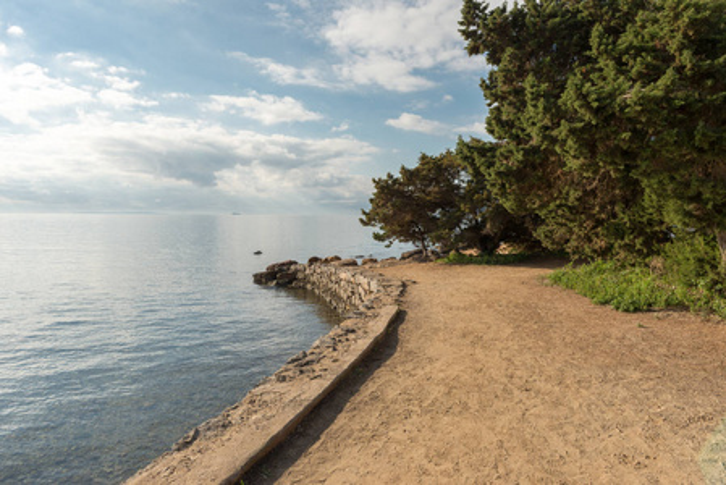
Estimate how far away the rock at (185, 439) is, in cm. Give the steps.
Edge pixels: (173, 450), (199, 430)
True span: about 40.5 cm
Span in the image = sqrt((199 - 173)^2 + (450 - 430)^2) = 33 px
Focal length: about 370 px
Depth = focal length * true span / span in the image = 370 * 40.5 / 33 = 454.1 cm
